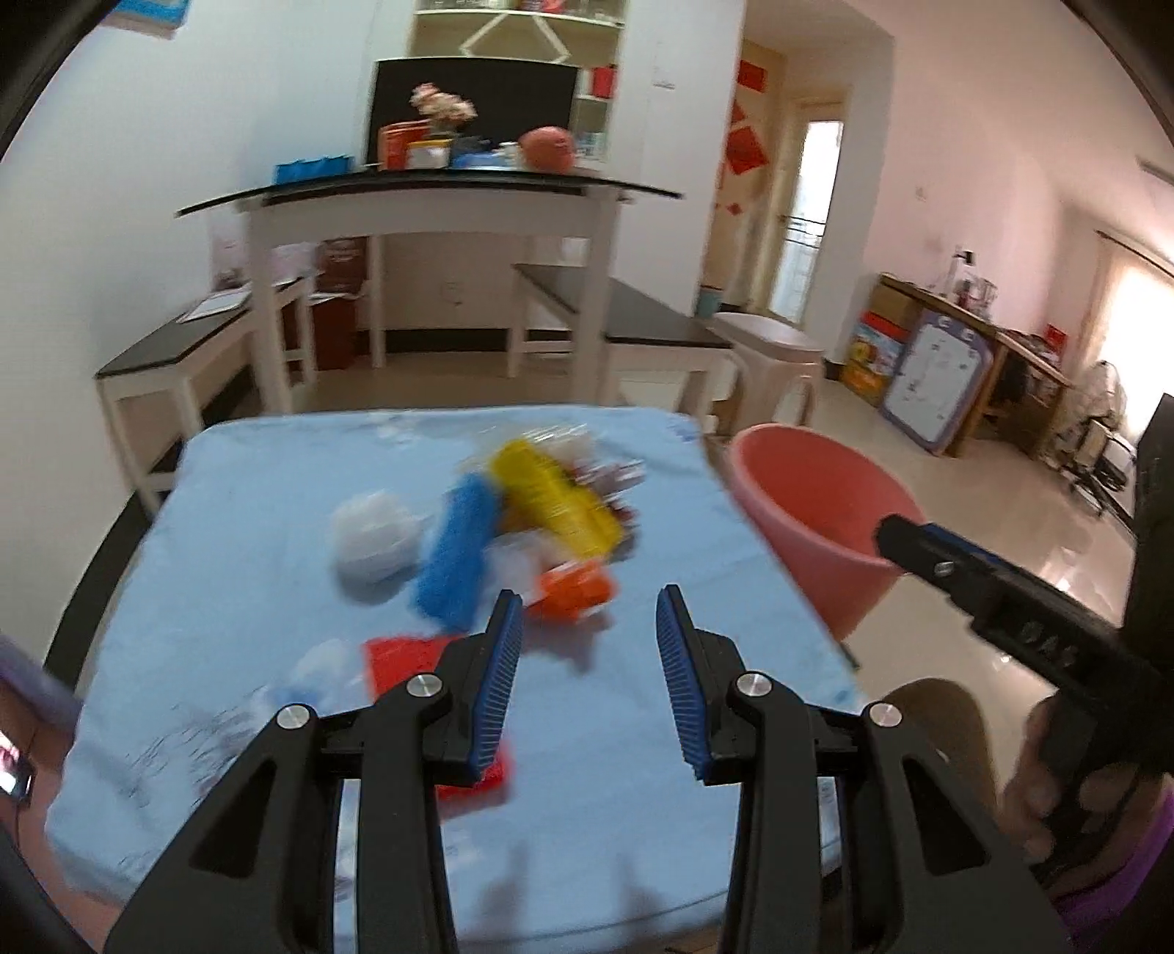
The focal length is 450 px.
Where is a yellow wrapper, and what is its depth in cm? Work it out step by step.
Position in the image: (558, 494)
Edges: (496, 453), (614, 548)
Size in the image = sqrt((614 - 496)^2 + (548 - 453)^2) = 151 px
Physical size: about 9.4 cm
Distance from the camera = focal length * physical size / size in the image = 450 * 9.4 / 151 = 28.0 cm
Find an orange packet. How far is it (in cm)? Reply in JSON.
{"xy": [575, 591], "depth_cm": 24.2}
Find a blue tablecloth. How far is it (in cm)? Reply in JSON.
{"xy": [241, 514], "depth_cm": 28.6}
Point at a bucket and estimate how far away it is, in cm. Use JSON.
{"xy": [816, 514], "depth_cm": 49.7}
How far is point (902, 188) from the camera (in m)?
1.735
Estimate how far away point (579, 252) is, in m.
1.731
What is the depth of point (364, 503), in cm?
25.8
